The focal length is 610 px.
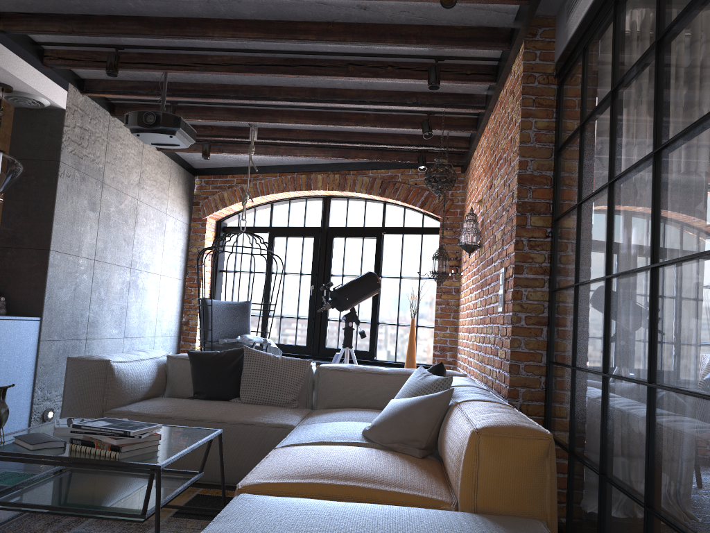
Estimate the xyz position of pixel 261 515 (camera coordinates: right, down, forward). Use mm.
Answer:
(-267, 703, 1761)

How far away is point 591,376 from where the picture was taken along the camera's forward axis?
100 inches

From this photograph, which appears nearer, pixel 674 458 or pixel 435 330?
pixel 674 458

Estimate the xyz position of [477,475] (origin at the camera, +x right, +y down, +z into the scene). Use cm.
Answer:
(41, 68, 205)

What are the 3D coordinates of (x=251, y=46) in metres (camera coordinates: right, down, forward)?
(-0.69, -1.48, 4.07)

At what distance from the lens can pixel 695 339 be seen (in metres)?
1.67

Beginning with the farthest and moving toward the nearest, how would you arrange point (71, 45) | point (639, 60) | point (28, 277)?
point (28, 277) > point (71, 45) > point (639, 60)

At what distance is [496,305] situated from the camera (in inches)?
151

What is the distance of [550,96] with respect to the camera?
339 centimetres

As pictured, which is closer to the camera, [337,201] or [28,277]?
[28,277]

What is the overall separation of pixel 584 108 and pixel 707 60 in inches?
47.0

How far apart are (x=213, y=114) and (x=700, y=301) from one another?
4450 mm

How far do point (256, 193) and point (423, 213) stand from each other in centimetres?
198

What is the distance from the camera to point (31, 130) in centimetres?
465

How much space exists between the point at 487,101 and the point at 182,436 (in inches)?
124

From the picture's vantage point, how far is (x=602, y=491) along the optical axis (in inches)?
91.3

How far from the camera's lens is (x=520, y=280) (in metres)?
3.31

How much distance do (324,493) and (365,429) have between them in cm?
78

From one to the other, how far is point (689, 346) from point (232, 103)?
4296mm

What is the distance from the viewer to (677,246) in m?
1.82

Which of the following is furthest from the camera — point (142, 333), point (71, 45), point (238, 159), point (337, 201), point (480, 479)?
point (337, 201)

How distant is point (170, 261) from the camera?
6.96m
